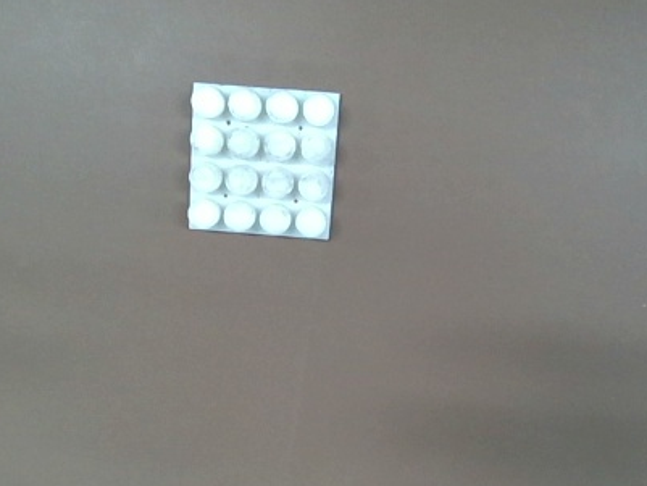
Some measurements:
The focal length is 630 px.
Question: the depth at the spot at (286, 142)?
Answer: Its depth is about 21.8 inches.

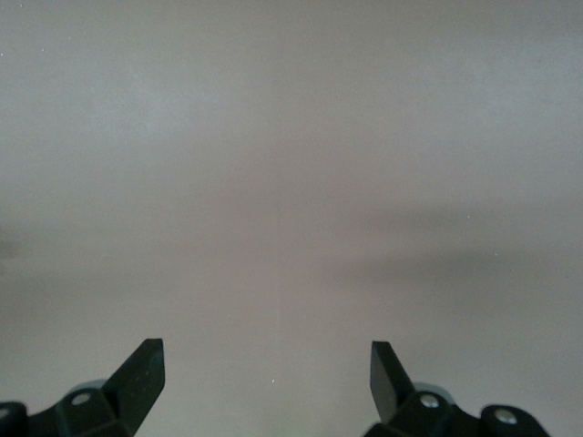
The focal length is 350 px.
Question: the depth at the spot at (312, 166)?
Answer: Its depth is about 21.0 inches.

